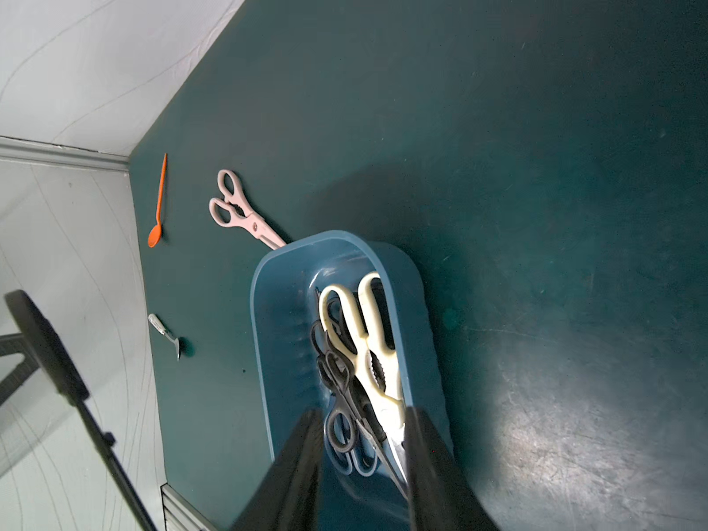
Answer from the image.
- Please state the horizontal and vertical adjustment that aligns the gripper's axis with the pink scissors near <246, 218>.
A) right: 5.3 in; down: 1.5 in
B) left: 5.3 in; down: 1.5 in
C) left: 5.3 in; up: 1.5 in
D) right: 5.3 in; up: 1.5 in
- B
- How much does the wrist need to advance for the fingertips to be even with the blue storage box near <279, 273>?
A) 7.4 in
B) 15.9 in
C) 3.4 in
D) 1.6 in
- A
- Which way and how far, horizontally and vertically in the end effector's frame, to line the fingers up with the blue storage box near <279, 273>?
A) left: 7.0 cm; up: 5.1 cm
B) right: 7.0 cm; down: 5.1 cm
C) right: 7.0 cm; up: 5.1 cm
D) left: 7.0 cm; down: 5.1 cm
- D
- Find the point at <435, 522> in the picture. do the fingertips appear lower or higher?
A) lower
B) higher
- B
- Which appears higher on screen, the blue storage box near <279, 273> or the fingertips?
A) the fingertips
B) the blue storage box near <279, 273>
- B
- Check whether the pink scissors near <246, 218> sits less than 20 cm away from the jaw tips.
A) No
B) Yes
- A
